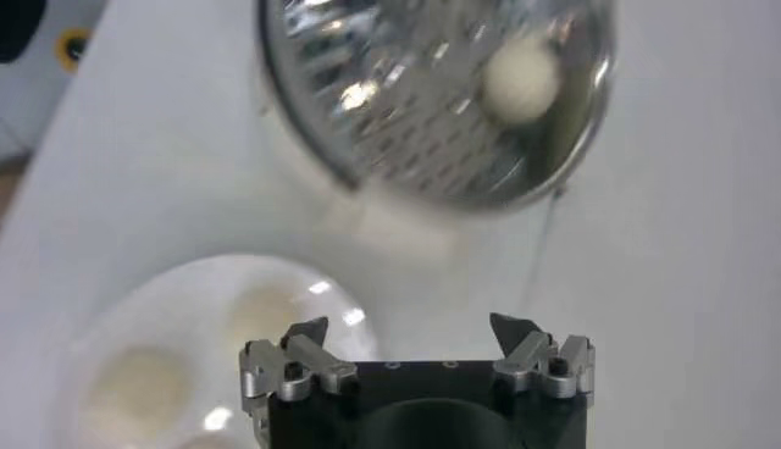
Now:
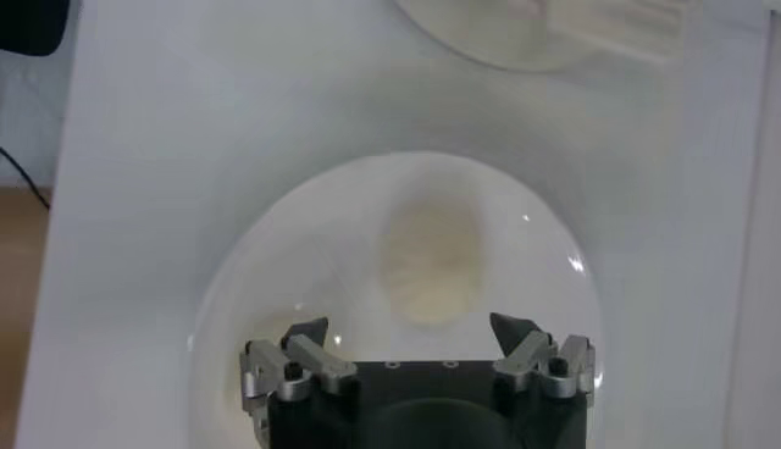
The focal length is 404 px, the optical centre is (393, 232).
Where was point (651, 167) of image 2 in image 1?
[446, 285]
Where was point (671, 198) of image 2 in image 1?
[458, 308]
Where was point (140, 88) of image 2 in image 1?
[81, 179]
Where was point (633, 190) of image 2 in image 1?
[430, 299]
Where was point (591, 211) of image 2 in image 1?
[394, 309]
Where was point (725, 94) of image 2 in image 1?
[510, 243]
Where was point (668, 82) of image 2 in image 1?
[469, 229]
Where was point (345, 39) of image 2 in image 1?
[238, 169]
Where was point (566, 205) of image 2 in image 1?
[377, 302]
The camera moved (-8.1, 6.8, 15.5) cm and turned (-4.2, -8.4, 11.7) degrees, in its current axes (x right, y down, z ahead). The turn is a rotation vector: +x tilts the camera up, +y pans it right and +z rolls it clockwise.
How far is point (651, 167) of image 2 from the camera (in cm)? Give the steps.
In image 1: (446, 285)
Lens distortion: small
Corrected for the turn = (446, 285) rotated by (4.2, 8.4, -11.7) degrees = (514, 238)
Parallax in x = 514 - 651 = -137 px
Pixels from centre = 514 - 393 = 121 px
Depth = (focal length * move right - pixels from centre * move ahead) / parallax = (404 * (-8.1) - 121 * 15.5) / (-137) = (-3272.4 - 1875.5) / (-137) = -5147.9 / (-137) = 37.6 cm
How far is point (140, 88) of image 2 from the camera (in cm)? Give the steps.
In image 1: (81, 179)
Lens distortion: small
Corrected for the turn = (81, 179) rotated by (4.2, 8.4, -11.7) degrees = (158, 209)
Parallax in y = 209 - 88 = 121 px
Pixels from centre = 209 - 232 = -23 px
Depth = (focal length * move down - pixels from centre * move ahead) / parallax = (404 * 6.8 - (-23) * 15.5) / 121 = (2747.2 - (-356.5)) / 121 = 3103.7 / 121 = 25.7 cm
